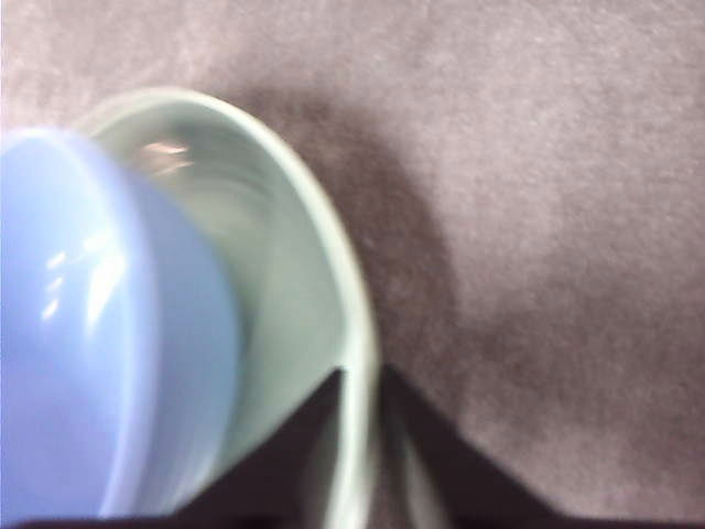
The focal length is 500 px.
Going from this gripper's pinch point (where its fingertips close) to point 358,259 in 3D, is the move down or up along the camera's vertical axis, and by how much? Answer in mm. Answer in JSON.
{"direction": "up", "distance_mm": 31}

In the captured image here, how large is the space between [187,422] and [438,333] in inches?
2.87

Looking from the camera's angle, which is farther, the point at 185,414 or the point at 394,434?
the point at 185,414

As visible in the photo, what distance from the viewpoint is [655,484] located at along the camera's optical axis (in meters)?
0.109

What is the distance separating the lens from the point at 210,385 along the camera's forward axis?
0.476 feet

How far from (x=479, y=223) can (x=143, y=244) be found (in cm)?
9.4

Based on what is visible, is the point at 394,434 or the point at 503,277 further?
the point at 503,277

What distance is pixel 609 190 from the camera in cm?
12.2

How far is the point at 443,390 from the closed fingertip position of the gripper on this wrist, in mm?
26

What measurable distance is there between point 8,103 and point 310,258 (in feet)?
0.840

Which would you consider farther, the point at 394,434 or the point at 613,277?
the point at 613,277

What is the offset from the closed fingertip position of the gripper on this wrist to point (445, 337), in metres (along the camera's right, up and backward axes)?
(0.022, 0.009, -0.015)

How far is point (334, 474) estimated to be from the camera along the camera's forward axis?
0.108m

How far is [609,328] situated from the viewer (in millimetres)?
118

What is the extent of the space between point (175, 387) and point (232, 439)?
32 mm

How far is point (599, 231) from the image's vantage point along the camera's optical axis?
0.400 feet

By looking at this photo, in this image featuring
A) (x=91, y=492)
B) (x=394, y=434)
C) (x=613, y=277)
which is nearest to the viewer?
(x=394, y=434)

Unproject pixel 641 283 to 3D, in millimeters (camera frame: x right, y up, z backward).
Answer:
(65, -5, -116)

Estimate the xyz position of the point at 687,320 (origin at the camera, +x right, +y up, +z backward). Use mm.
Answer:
(72, -13, -110)

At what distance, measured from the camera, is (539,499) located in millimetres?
69

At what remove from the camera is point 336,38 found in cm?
17.2

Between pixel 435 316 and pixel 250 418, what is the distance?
0.065 m

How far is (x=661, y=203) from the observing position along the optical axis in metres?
0.116

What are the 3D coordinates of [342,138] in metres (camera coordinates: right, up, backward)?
(-0.006, 0.042, -0.165)

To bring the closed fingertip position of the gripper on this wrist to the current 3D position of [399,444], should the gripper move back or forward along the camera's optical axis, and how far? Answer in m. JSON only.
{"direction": "back", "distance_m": 0.029}

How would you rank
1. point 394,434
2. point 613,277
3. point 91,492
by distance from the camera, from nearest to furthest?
point 394,434 < point 613,277 < point 91,492

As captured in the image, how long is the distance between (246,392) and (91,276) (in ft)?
0.218
